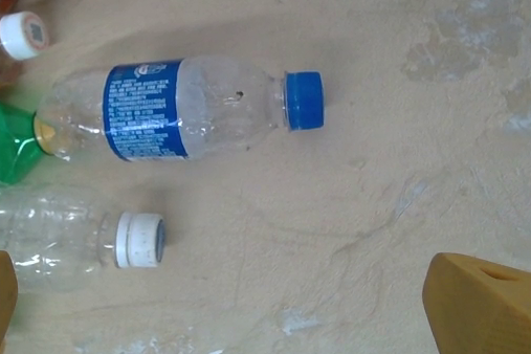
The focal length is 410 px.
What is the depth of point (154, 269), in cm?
25.5
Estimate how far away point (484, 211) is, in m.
0.208
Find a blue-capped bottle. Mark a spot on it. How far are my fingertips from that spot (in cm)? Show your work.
Where the fingertips would meet: at (219, 271), depth: about 9.4 cm
Blue-capped bottle: at (196, 107), depth: about 20.6 cm
Ahead = object depth - fingertip depth = 20.6 - 9.4 = 11.2 cm
Right of the fingertips: about -1.1 cm
Down from the fingertips: about -4.2 cm
Total distance = sqrt(ahead^2 + right^2 + down^2) = sqrt(11.2^2 + (-1.1)^2 + (-4.2)^2) = 12.0 cm
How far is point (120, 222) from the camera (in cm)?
23.1
